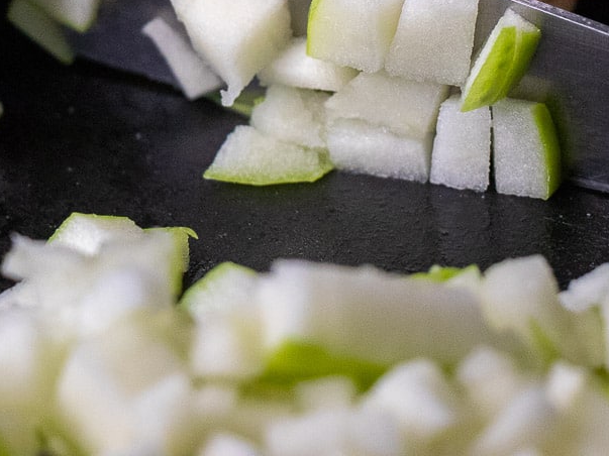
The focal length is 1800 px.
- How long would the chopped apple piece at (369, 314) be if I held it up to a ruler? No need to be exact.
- Somewhere around 3 cm.
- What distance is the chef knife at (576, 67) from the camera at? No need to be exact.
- About 31 cm from the camera.
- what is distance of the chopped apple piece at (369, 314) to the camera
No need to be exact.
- Roughly 25 cm.
